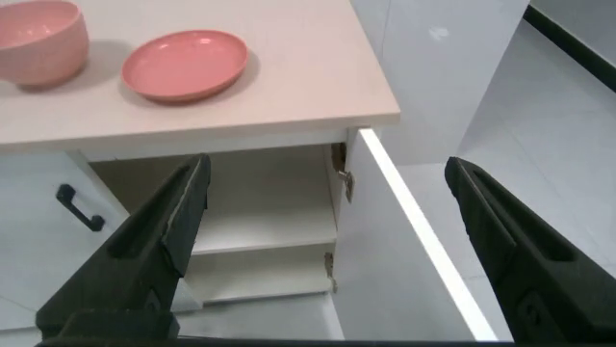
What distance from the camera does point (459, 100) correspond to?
117.8cm

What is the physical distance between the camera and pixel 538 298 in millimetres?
74

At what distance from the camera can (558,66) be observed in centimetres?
178.0

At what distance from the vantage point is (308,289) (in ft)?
2.923

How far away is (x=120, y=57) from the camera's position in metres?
0.476

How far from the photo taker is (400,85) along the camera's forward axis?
109.1cm

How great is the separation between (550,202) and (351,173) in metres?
1.225

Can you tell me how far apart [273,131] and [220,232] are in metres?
0.388

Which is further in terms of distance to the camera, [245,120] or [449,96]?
[449,96]

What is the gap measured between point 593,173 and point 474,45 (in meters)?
0.890

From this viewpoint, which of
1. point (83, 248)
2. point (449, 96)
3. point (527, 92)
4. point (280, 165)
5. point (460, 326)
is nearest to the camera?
point (460, 326)

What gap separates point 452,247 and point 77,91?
112.3cm

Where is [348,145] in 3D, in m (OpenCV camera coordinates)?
(0.063, -0.040, 0.446)

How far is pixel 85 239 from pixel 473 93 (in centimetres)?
125.3

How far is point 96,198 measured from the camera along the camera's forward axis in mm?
468

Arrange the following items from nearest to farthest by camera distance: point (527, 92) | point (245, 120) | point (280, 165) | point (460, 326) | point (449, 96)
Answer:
point (460, 326) → point (245, 120) → point (280, 165) → point (449, 96) → point (527, 92)

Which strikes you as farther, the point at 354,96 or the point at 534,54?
the point at 534,54

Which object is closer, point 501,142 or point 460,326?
point 460,326

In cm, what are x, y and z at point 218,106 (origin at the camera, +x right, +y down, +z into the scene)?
(-10.8, -8.4, 39.7)

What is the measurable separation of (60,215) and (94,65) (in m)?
0.241

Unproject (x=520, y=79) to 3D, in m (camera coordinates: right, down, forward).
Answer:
(1.197, -0.520, 1.722)

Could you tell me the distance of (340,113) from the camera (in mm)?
391

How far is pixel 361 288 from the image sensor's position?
0.563m
